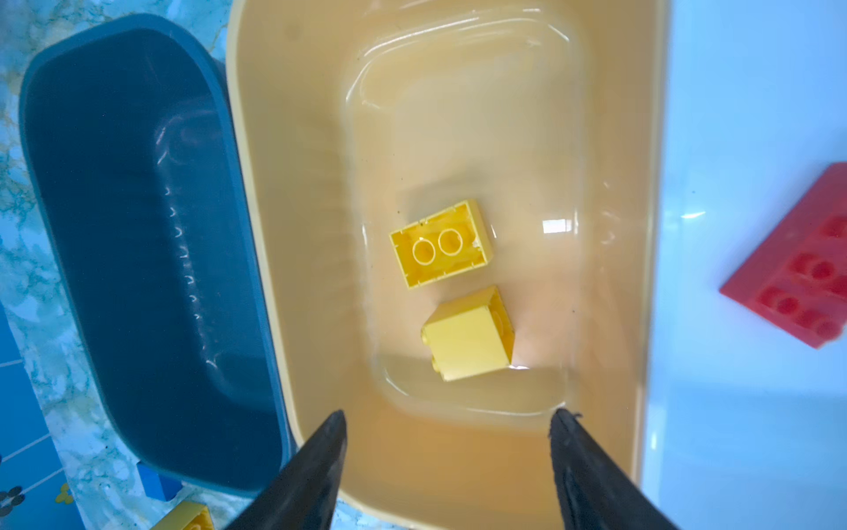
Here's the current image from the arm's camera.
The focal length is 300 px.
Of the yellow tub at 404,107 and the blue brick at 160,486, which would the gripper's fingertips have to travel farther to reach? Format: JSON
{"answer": "blue brick"}
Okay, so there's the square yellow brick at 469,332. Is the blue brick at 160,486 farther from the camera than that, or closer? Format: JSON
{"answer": "farther"}
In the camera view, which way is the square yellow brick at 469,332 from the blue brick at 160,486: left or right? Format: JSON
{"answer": "right"}
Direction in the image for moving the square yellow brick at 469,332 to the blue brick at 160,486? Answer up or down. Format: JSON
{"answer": "down"}
